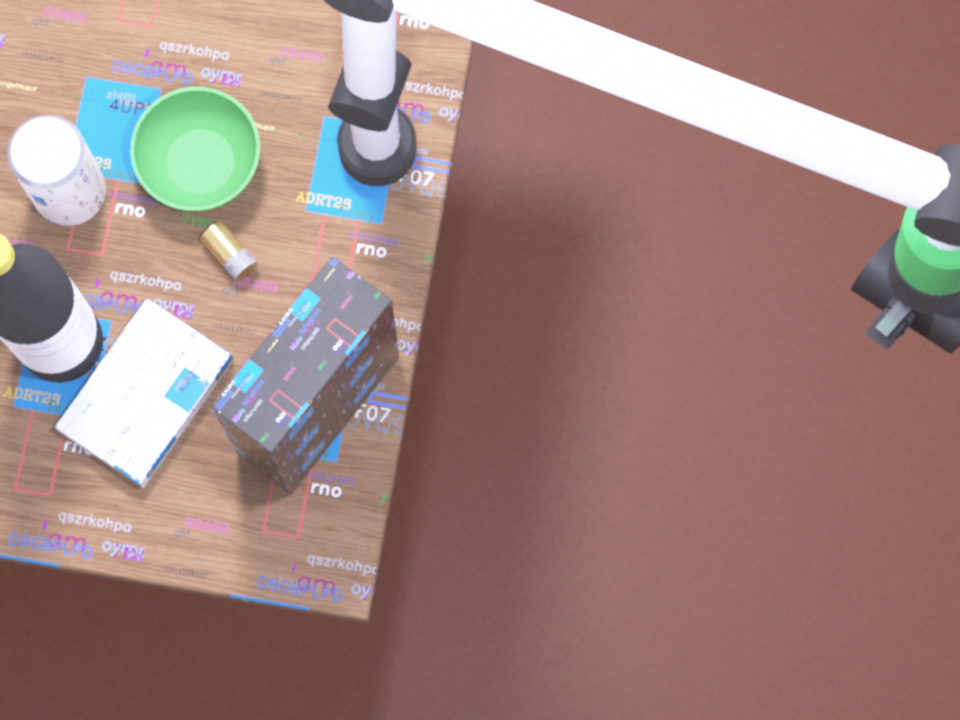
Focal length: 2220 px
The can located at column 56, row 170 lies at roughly 1.88 meters from the camera.
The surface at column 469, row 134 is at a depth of 2.73 meters.
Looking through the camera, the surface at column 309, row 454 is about 1.89 meters away.
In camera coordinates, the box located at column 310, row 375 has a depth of 1.75 meters.
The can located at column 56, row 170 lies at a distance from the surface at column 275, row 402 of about 0.31 meters.
